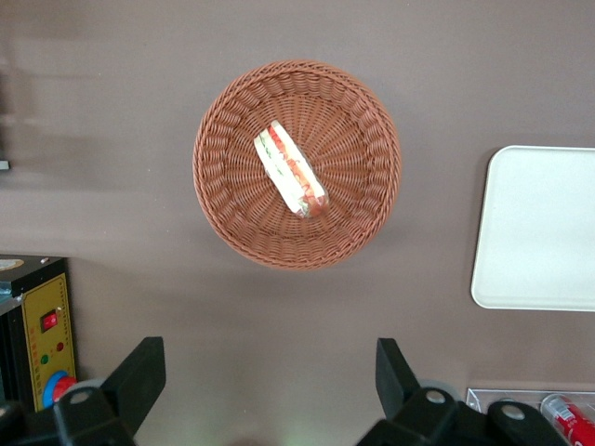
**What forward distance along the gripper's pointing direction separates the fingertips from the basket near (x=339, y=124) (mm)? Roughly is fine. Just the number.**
398

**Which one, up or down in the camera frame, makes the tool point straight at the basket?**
up

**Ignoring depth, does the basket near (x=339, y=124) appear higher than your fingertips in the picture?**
yes

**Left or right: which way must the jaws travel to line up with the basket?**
right

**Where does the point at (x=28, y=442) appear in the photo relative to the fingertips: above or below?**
below

